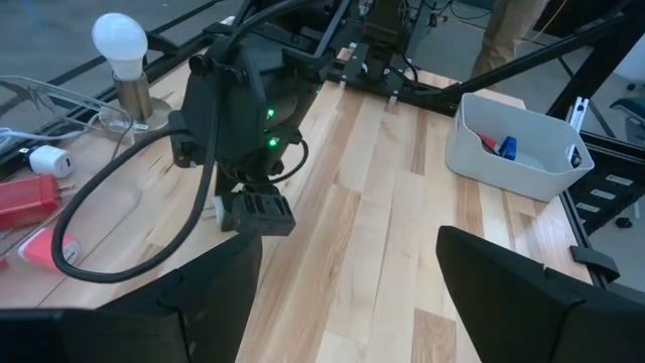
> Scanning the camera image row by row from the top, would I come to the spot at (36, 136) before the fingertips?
Yep.
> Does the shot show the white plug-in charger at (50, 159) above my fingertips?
Yep.
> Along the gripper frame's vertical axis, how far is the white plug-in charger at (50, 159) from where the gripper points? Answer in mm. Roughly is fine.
You'd move 45 mm down.
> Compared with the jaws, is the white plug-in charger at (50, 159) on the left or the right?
I'd say left.
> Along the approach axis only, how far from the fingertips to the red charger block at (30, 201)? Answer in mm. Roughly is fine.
211 mm in the pointing direction.
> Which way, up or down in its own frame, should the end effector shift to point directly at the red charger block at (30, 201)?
It's down.
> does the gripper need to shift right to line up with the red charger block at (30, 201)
nope
